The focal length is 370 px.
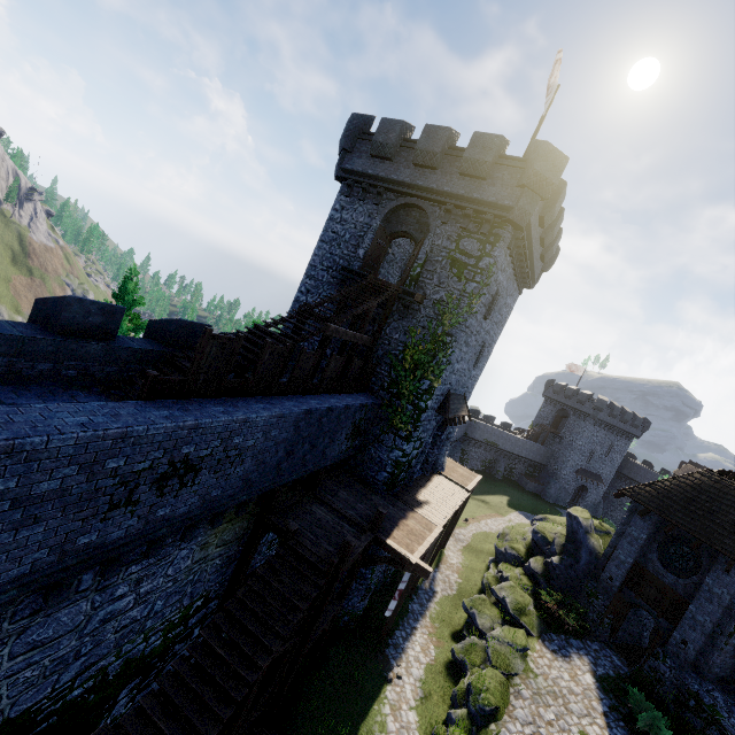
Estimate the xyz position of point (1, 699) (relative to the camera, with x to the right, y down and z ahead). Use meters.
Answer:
(-6.88, 6.25, 6.91)

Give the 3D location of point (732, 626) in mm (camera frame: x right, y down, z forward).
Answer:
(15642, 11110, 15766)

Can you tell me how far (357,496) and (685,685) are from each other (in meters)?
16.5

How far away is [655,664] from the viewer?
1719 centimetres

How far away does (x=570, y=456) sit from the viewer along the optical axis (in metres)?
55.0

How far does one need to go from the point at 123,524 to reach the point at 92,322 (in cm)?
510

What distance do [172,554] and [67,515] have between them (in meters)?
4.51

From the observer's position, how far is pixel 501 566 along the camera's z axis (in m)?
23.2

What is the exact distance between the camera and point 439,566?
2478 centimetres

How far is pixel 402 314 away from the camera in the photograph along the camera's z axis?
1811cm

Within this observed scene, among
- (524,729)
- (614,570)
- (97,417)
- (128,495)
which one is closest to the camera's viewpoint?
(97,417)

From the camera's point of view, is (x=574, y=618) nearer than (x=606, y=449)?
Yes

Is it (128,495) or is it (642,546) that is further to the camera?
(642,546)

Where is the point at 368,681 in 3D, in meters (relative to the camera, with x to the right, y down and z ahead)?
(0.02, 12.71, 14.88)

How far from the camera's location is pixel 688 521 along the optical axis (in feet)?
59.6

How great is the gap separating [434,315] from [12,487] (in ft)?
50.8

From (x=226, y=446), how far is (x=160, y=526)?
2.07 m

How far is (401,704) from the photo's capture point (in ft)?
47.4

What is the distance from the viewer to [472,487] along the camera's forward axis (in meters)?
24.6

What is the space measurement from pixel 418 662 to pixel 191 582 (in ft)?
38.9

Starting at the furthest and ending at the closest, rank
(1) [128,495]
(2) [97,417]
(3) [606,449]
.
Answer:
(3) [606,449], (1) [128,495], (2) [97,417]

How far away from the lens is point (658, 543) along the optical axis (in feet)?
63.5
